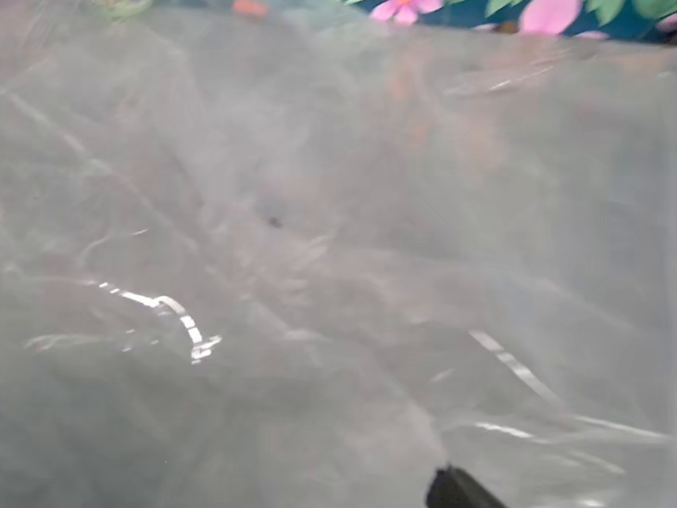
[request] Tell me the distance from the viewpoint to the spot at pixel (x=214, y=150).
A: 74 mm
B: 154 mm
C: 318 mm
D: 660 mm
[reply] C
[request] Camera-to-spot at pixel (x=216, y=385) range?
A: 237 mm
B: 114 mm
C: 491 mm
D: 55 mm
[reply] A
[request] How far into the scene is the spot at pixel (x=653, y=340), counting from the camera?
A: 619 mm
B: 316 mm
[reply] B
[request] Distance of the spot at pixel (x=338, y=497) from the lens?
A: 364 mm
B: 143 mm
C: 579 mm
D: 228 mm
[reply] D
